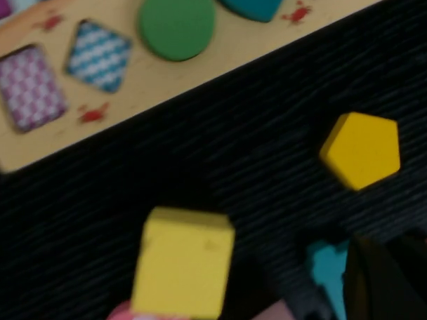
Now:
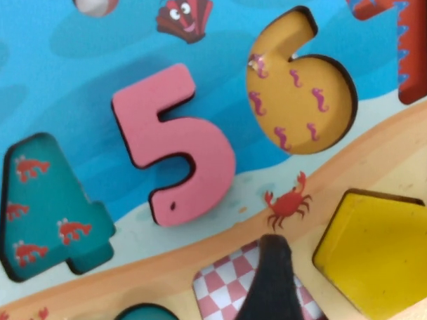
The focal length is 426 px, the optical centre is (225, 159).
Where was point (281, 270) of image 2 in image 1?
on the gripper
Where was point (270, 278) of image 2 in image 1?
on the gripper
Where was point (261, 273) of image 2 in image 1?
on the gripper
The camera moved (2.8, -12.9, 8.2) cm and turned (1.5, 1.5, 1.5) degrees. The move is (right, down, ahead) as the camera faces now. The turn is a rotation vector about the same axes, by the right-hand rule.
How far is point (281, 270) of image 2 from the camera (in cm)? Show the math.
Match in image 1: it moves with the camera, so can't triangulate
Depth by eye ≈ 9.2 cm
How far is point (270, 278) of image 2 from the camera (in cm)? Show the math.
Match in image 1: it moves with the camera, so can't triangulate
Depth by eye ≈ 8.8 cm
